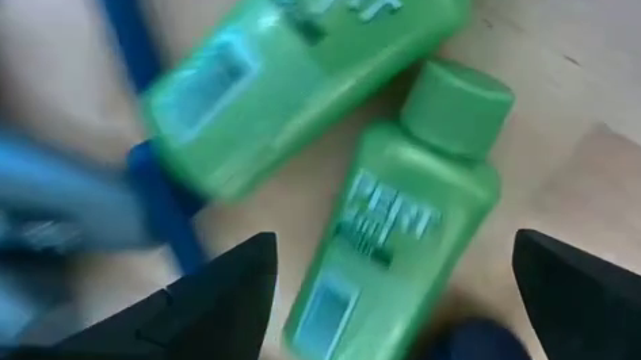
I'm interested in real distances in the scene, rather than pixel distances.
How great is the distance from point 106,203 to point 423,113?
0.332 feet

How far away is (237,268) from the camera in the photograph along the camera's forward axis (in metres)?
0.085

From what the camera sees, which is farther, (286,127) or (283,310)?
(283,310)

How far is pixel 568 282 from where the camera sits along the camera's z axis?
0.261 feet

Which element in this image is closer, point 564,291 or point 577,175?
point 564,291

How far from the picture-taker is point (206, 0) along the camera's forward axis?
0.117 m

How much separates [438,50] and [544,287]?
5.8 cm

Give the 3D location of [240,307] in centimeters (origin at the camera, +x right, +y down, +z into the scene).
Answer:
(-1.5, 2.4, 8.4)

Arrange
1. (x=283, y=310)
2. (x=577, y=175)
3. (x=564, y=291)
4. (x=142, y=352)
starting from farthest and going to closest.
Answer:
(x=283, y=310) → (x=577, y=175) → (x=564, y=291) → (x=142, y=352)

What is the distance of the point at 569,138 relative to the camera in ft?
0.333

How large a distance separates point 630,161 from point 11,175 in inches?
6.38

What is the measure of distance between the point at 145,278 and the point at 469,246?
0.120m

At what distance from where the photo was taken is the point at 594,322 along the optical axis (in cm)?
7.2

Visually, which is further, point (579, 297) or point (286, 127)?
point (286, 127)

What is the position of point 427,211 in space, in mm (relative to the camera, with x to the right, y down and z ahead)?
(24, 7, 96)

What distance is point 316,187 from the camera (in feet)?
0.429

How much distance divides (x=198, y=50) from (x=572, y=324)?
0.094m

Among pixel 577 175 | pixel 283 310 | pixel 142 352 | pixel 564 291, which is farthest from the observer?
pixel 283 310

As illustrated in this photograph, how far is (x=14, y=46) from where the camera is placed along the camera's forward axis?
14.3 centimetres

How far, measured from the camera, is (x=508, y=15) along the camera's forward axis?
9.5 cm

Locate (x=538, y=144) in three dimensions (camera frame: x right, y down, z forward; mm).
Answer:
(54, -9, 105)

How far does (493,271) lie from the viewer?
0.124 meters

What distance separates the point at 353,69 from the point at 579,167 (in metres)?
0.063
